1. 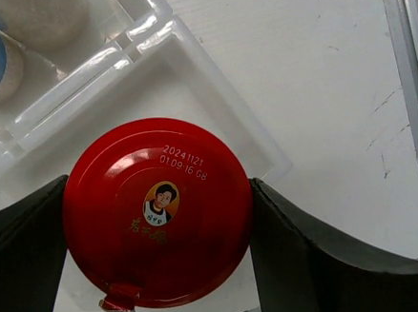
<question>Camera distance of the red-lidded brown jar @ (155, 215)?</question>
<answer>12 cm</answer>
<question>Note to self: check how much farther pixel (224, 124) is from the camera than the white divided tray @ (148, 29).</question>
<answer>8 cm</answer>
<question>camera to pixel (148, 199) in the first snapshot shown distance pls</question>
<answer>12 cm</answer>
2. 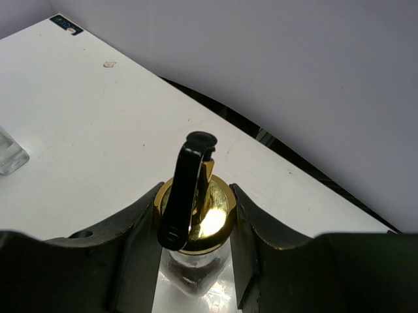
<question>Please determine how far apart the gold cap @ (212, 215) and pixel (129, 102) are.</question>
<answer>53 cm</answer>
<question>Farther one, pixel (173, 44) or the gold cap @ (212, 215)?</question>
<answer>pixel (173, 44)</answer>
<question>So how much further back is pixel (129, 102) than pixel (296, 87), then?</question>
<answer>13 cm</answer>
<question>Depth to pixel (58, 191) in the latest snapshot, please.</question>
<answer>46 cm</answer>
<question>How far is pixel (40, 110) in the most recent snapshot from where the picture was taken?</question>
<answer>55 cm</answer>
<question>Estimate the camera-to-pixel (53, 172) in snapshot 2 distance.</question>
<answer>48 cm</answer>
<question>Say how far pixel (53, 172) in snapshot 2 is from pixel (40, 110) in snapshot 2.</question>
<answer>16 cm</answer>
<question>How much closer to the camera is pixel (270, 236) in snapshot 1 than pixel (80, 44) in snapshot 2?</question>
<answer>56 cm</answer>
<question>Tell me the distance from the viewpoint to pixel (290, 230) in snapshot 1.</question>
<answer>10 cm</answer>
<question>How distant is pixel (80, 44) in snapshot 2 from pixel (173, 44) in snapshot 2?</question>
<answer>29 cm</answer>
